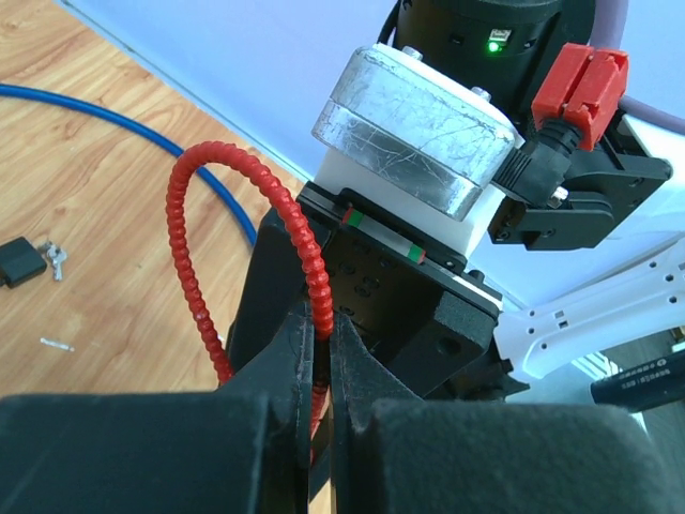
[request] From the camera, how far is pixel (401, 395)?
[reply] Pixel (401, 395) sits about 82 mm away.
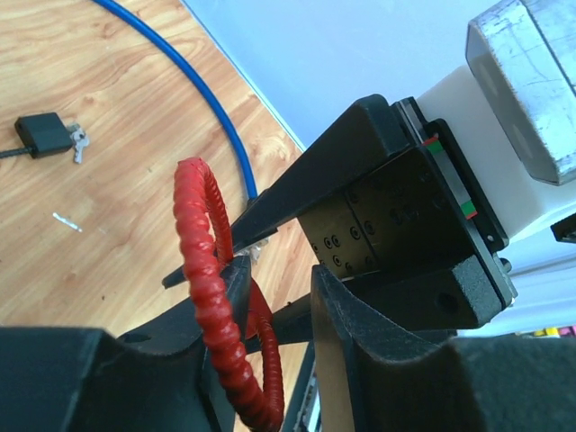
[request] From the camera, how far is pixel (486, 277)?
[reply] Pixel (486, 277) sits about 124 mm away.
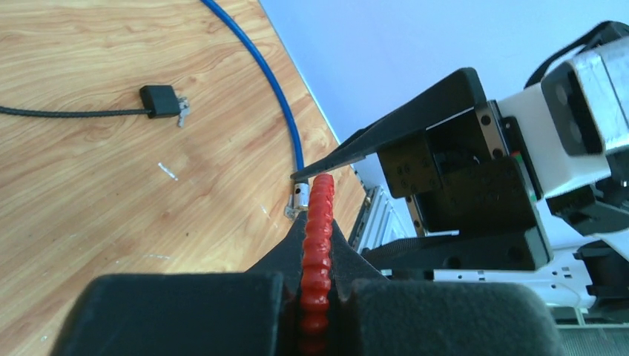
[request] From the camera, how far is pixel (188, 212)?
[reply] Pixel (188, 212) sits about 349 mm away.
